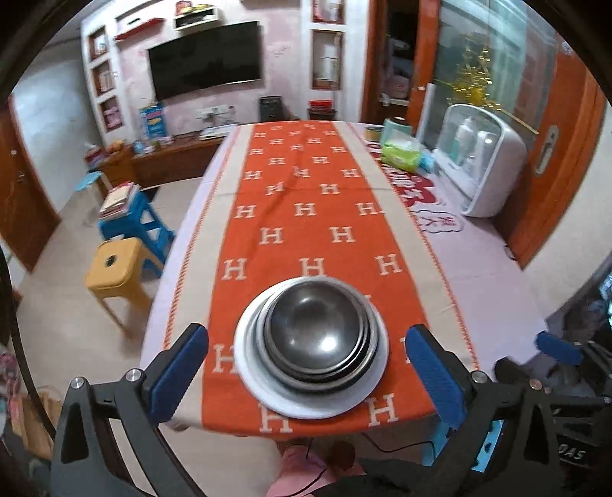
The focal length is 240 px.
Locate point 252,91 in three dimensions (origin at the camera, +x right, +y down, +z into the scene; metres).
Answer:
(-0.493, -1.568, 1.746)

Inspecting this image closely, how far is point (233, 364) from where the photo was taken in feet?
1.038

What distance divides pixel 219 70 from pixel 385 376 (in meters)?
2.384

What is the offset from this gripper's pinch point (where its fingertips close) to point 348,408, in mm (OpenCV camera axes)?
(56, 160, 133)

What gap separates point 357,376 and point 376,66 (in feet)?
6.014

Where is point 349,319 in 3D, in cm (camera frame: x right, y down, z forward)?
(5.1, 7.0, 27.0)

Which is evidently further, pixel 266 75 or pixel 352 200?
pixel 266 75

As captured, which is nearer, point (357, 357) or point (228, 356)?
point (357, 357)

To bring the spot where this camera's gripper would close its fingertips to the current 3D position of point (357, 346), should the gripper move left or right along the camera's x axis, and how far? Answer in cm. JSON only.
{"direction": "right", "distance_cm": 5.8}

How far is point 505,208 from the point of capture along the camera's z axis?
19.44 inches

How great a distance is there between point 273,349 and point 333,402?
0.112 meters

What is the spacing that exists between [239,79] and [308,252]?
2059 mm

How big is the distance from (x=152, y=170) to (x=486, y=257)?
100.36 inches

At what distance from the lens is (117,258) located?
2.698 ft

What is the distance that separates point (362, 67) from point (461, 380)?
226.3 cm

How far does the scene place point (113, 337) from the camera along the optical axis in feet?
3.326

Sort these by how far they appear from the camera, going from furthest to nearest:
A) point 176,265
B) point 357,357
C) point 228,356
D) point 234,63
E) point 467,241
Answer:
point 234,63
point 467,241
point 176,265
point 228,356
point 357,357

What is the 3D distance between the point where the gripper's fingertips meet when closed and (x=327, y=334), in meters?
0.147

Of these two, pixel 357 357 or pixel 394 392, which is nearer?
pixel 357 357

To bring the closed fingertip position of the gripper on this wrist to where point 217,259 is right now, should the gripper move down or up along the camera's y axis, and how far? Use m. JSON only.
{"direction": "up", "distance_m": 0.037}

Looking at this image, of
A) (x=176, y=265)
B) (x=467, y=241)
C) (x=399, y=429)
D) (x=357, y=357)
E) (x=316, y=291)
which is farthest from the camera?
(x=399, y=429)

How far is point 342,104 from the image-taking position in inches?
71.46

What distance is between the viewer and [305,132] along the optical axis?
2.842 ft

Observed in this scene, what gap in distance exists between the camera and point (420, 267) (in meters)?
0.437

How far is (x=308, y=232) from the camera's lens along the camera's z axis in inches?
19.45

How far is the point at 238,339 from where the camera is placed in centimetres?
32.6

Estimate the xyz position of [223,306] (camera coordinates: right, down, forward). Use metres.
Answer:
(-0.139, 0.079, 0.380)
